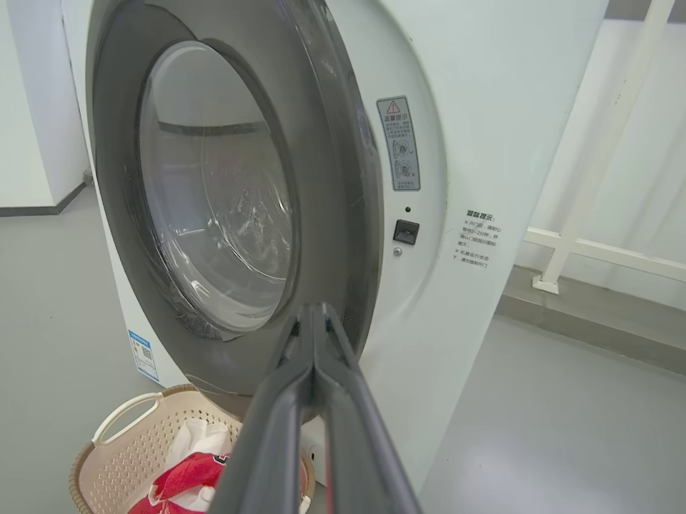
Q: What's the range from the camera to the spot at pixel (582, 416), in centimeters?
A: 88.2 cm.
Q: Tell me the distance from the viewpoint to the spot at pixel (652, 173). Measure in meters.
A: 1.139 m.
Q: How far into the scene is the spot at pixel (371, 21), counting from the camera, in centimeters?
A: 33.9 cm.
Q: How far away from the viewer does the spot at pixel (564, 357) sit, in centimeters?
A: 109.7 cm.
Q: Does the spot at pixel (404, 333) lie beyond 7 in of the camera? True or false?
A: True.
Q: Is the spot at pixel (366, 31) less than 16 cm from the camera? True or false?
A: False.
